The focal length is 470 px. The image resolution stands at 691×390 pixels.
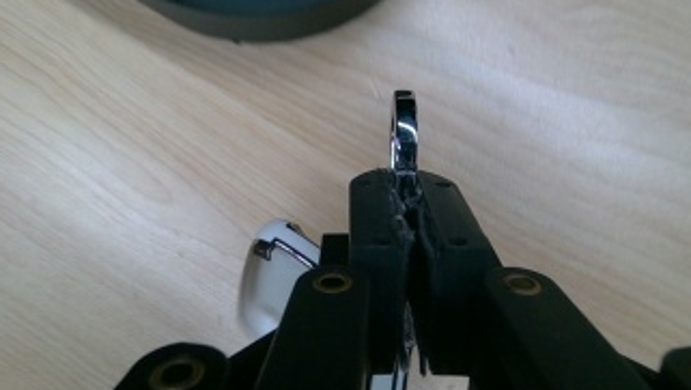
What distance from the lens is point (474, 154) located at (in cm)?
18.5

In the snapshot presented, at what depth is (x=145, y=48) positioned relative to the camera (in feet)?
0.619

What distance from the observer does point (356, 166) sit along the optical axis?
186 millimetres

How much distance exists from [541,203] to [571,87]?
0.159 ft

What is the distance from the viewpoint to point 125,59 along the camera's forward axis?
18.9cm

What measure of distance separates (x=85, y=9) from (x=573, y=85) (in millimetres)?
198

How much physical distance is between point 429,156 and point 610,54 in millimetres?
84

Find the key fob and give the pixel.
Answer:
(265, 281)

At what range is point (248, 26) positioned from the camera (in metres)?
0.168

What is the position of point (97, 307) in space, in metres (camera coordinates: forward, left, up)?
(0.188, 0.098, -0.044)

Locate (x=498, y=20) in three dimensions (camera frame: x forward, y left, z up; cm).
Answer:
(18.5, -6.1, 7.0)

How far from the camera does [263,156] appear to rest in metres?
0.187

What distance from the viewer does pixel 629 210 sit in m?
0.183

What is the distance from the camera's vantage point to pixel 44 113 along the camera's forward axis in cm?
19.0

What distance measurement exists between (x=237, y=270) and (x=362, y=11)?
11.4 cm

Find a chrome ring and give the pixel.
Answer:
(403,134)
